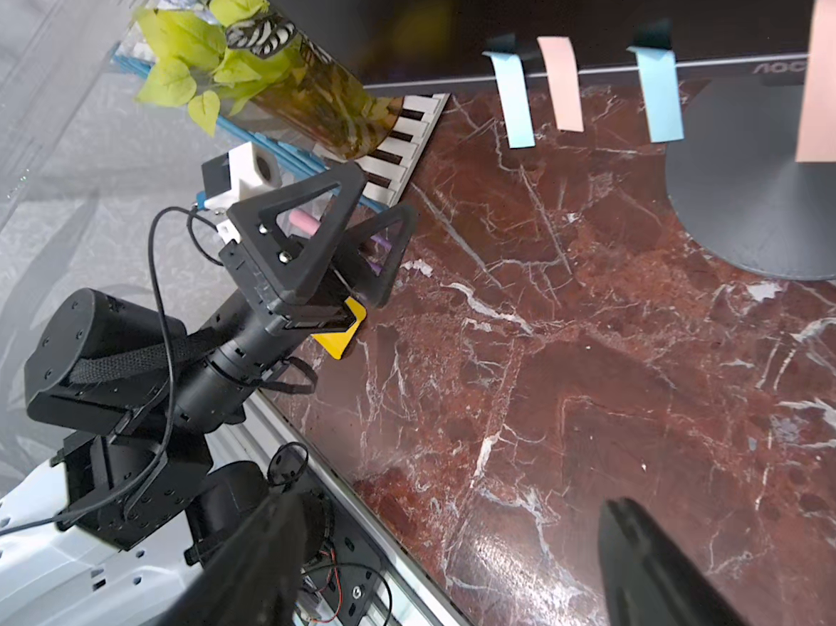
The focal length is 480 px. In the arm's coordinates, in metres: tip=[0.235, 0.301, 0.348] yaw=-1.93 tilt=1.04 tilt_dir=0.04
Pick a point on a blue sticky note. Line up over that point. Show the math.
Blue sticky note: pixel (654, 59)
Where the gripper would land: (710, 503)
Offset right in the image ≈ 0.045 m (measured parallel to the ground, though from here the point appears left of the landing spot)
Offset up in the image ≈ 0.211 m
Image right, in the arm's axes = (cos(yaw), sin(yaw)) = (cos(-1.93), sin(-1.93)) = (-0.352, -0.936)
Image up, in the arm's axes = (-sin(yaw), cos(yaw)) = (0.936, -0.352)
Move = offset right * image right + offset up * image up = 0.045 * (-0.352, -0.936) + 0.211 * (0.936, -0.352) = (0.182, -0.116) m
Goal = tip + move = (0.235, 0.301) + (0.182, -0.116) = (0.417, 0.185) m
Length of the move = sqrt(0.182^2 + (-0.116)^2) = 0.216 m
Lined up before the move (within 0.02 m)? 0.216 >= 0.02, so no
